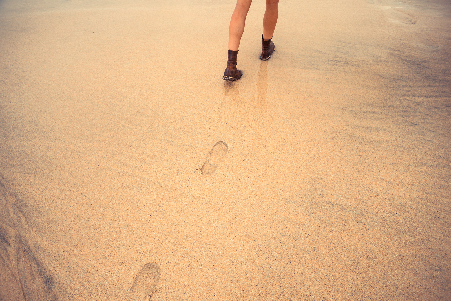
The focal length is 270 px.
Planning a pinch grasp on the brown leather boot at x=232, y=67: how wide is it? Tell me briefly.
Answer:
The brown leather boot at x=232, y=67: about 0.10 meters.
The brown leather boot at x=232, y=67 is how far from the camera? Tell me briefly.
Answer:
About 1.65 meters from the camera.
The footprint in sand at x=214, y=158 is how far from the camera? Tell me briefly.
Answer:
I'd estimate 1.34 meters.
